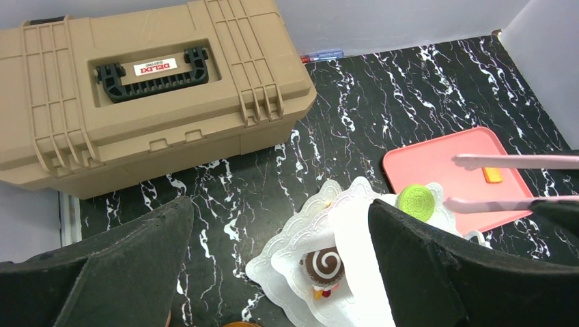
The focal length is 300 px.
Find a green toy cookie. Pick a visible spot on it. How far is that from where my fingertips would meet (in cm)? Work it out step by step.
Where the fingertips would meet: at (279, 201), depth ≈ 14.9 cm
Green toy cookie: at (415, 201), depth ≈ 32.7 cm
Forward = object depth − fingertip depth = 32.7 − 14.9 = 17.8 cm
Right of the fingertips ≈ 14.8 cm
Down from the fingertips ≈ 2.1 cm
Distance = √(forward² + right² + down²) = √(17.8² + 14.8² + 2.1²) = 23.2 cm
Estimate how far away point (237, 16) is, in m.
0.464
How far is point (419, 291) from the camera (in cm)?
9.4
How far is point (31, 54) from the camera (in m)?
0.391
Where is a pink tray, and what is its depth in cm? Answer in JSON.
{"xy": [418, 163], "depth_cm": 65.1}
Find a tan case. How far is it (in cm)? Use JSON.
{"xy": [87, 146], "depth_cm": 36.5}
